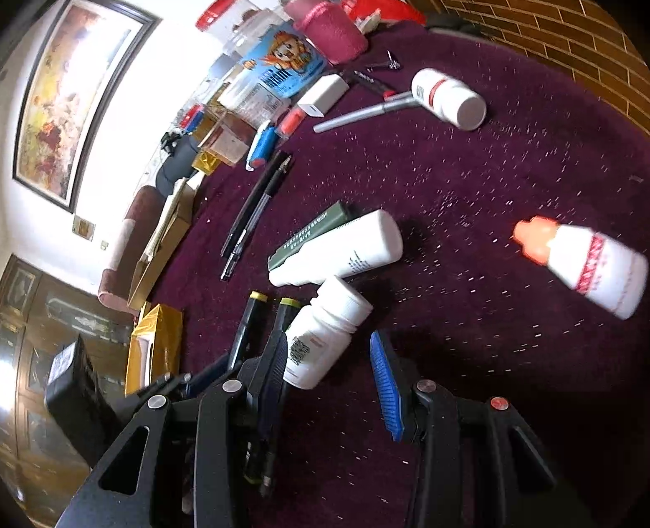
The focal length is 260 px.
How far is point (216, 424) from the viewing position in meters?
0.058

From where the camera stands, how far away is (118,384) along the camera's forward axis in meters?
1.995

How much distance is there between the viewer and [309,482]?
4.70 inches

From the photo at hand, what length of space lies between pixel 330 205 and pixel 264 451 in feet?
0.646

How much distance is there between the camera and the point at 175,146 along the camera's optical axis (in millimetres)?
1355

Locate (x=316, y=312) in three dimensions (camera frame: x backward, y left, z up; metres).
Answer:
(-0.131, 0.005, -0.025)

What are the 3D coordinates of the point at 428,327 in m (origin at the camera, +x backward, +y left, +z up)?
(-0.119, -0.052, -0.032)

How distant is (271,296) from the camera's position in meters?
0.211

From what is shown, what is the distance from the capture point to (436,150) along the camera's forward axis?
156 mm

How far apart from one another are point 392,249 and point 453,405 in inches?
3.33

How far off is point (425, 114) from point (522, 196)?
0.113 m

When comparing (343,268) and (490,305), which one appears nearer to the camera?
(490,305)

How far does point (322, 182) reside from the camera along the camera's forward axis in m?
0.227

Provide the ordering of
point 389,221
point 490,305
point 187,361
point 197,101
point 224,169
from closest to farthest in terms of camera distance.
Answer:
point 490,305 < point 389,221 < point 187,361 < point 224,169 < point 197,101

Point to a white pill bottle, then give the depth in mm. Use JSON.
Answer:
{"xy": [324, 333], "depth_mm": 128}

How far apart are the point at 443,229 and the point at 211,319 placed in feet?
0.838

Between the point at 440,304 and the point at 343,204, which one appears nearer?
the point at 440,304

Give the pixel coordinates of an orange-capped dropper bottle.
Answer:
[591, 266]

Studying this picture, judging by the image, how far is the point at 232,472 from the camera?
0.143ft
